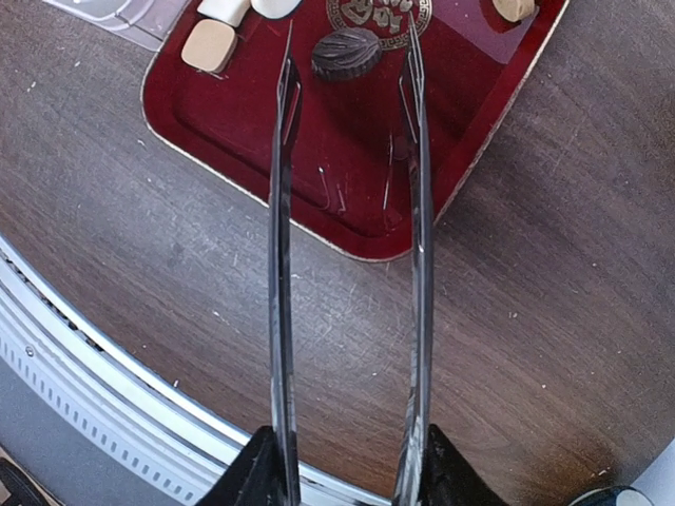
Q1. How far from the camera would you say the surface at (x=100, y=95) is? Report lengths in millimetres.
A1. 176 millimetres

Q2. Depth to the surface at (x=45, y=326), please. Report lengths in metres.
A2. 0.216 metres

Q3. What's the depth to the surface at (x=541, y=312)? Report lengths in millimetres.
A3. 189 millimetres

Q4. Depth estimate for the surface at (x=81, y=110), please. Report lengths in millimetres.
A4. 178 millimetres

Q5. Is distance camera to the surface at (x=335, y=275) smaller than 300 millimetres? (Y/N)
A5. Y

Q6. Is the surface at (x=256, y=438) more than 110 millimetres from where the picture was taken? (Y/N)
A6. N

